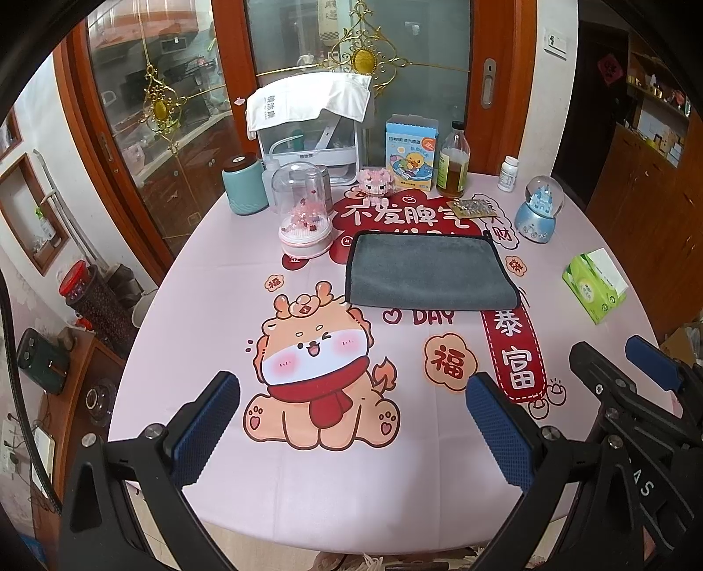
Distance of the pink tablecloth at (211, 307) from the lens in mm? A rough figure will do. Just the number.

449

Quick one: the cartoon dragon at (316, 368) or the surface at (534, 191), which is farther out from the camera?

surface at (534, 191)

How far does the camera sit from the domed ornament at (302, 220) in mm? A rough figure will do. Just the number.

470

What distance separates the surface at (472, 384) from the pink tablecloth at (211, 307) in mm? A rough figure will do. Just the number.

459

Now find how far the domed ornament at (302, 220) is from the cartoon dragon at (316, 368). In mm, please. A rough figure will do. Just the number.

262

